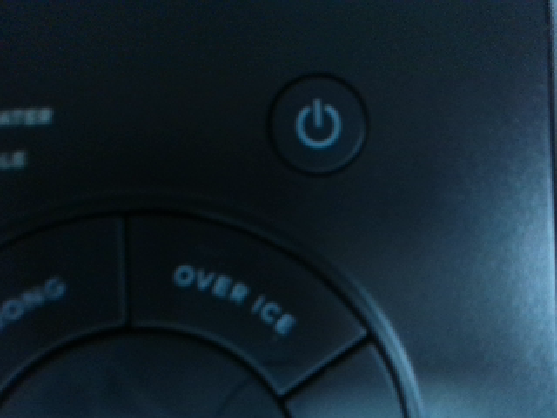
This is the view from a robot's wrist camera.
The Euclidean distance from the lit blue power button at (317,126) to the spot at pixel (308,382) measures 31mm.
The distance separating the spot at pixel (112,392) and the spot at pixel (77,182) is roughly 25mm.
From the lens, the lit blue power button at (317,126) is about 65mm away.
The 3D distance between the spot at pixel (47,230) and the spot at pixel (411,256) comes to 43mm.
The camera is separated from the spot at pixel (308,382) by 64mm.
